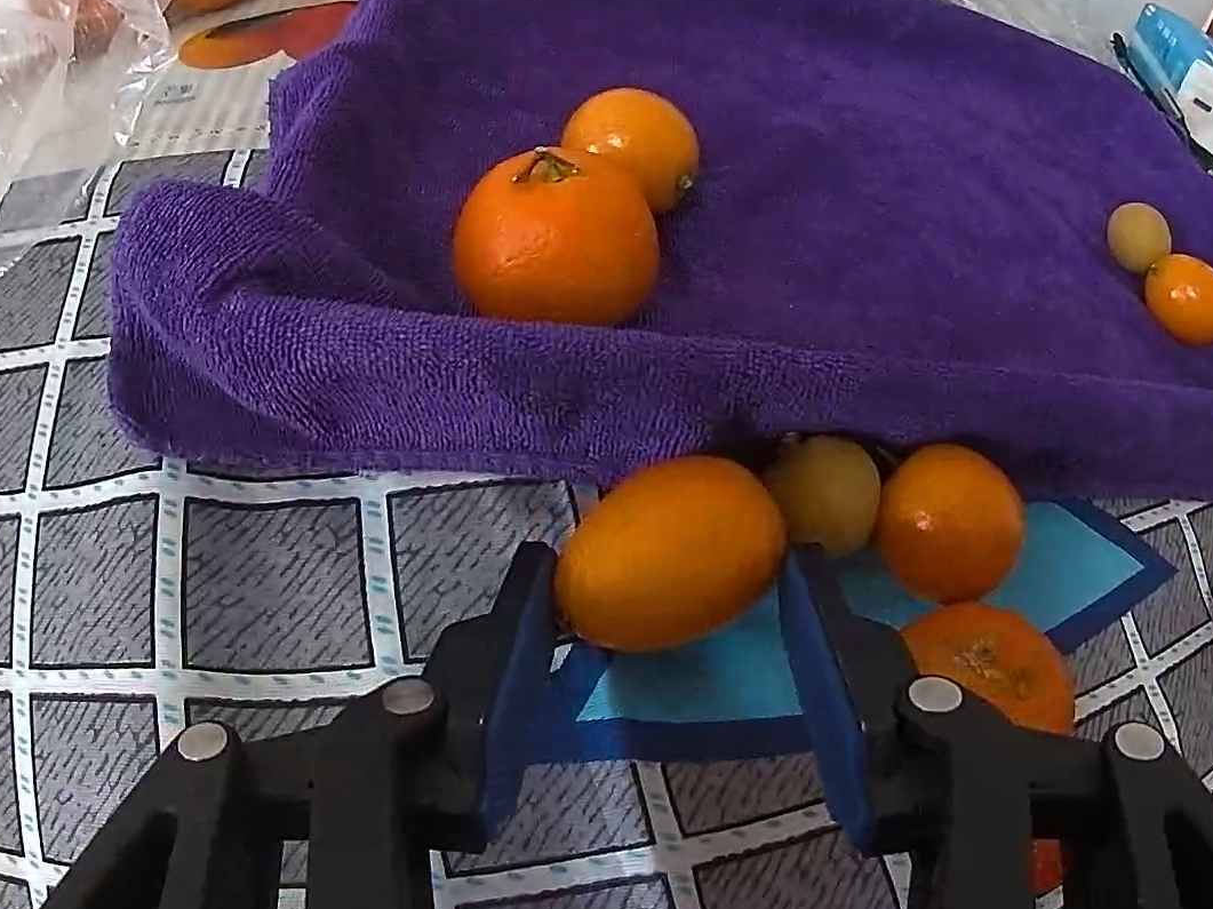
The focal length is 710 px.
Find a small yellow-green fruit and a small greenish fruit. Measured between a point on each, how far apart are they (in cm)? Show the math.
Small yellow-green fruit: pixel (824, 494), depth ≈ 12.7 cm
Small greenish fruit: pixel (1139, 237), depth ≈ 21.2 cm
Offset across the image ≈ 16.1 cm
Depth offset = 21.2 − 12.7 = 8.5 cm
Distance = √(offset across the image² + depth offset²) = √(16.1² + 8.5²) = 18.2 cm
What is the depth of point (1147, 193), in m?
0.255
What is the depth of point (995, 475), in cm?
12.9
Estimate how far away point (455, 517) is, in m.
0.128
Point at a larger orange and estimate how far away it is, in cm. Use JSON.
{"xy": [990, 666], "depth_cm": 10.3}
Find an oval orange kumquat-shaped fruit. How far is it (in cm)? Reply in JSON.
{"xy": [670, 553], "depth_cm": 10.6}
